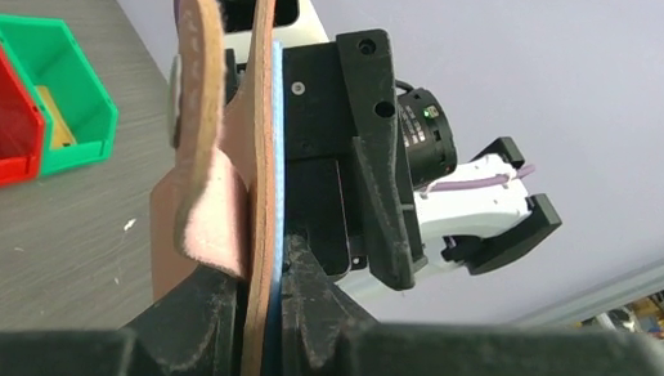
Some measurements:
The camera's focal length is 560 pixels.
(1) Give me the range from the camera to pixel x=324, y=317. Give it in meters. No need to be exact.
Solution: 0.09
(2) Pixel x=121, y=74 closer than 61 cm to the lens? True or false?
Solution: false
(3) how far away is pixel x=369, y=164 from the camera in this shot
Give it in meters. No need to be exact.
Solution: 0.21
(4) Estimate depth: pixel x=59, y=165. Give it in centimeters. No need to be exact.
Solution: 61
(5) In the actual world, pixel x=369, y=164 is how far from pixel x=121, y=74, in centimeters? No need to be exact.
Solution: 76
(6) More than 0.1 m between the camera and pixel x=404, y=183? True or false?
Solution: true
